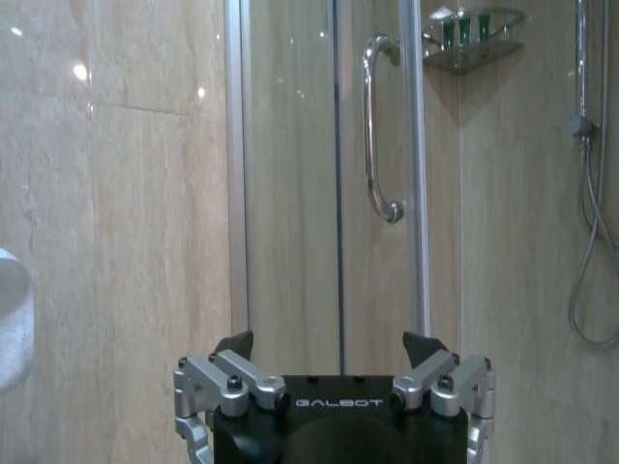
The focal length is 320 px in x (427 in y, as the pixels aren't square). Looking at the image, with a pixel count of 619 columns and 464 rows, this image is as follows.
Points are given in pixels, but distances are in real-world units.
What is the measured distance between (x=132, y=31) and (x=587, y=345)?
1.246 meters

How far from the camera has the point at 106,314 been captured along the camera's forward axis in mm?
609

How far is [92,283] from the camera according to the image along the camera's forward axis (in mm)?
596

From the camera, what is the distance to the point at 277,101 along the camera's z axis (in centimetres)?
57.9

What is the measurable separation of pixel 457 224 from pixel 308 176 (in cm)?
88.5

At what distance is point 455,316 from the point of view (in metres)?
1.179

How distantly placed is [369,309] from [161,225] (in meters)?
0.485

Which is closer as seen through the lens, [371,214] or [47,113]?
[371,214]

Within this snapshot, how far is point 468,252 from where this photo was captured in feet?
3.811

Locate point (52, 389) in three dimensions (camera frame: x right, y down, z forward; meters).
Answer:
(-0.477, 0.209, 0.571)

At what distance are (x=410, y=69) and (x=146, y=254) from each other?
564mm

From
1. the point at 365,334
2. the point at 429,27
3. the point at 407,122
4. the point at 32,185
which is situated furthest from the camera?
the point at 429,27

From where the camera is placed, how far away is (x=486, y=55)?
3.427 feet

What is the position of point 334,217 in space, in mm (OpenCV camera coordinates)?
(27, -20, 424)

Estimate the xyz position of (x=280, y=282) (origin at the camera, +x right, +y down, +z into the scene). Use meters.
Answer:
(-0.059, 0.061, 0.563)

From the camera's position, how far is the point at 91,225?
0.594m

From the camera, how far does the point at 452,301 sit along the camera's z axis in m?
1.171

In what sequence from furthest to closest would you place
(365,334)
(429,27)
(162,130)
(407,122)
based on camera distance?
(429,27)
(162,130)
(365,334)
(407,122)

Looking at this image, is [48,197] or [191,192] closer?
[48,197]

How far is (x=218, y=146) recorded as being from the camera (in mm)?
714

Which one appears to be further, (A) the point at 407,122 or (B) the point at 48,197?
(B) the point at 48,197

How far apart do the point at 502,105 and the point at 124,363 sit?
120.5 cm

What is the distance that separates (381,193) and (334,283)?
4.83 inches
